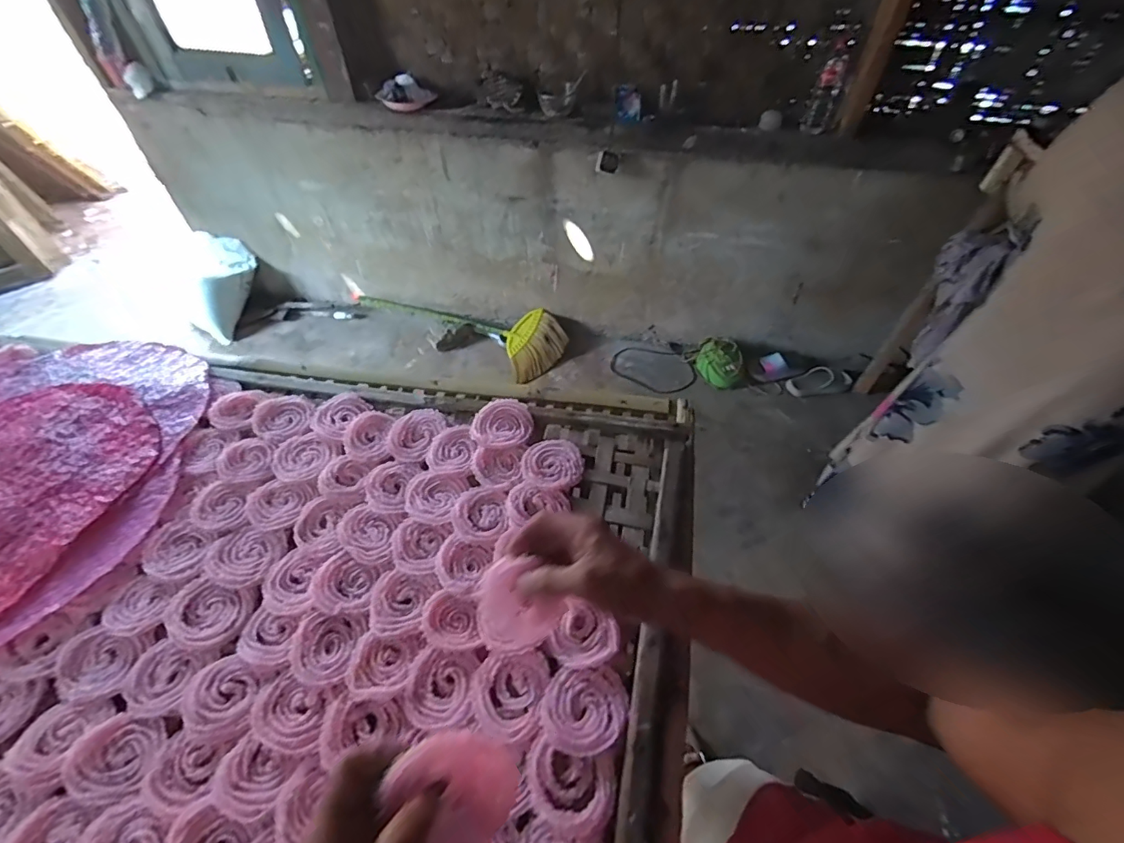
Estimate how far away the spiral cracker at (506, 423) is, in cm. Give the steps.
Edges: (470, 425), (534, 425)
Physical size ≈ 8.5 cm
Size in pixels = 534 - 470 = 64 px
Focal length ≈ 490 px
Distance from the camera = focal length × physical size / size in pixels = 490 × 8.5 / 64 = 65.1 cm
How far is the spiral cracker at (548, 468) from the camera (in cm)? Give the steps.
Edges: (521, 465), (583, 465)
Physical size ≈ 7.9 cm
Size in pixels = 583 - 521 = 62 px
Distance from the camera = focal length × physical size / size in pixels = 490 × 7.9 / 62 = 62.4 cm
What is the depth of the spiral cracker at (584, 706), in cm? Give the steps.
Edges: (583, 669), (583, 757)
Physical size ≈ 8.2 cm
Size in pixels = 757 - 669 = 88 px
Distance from the camera = focal length × physical size / size in pixels = 490 × 8.2 / 88 = 45.7 cm
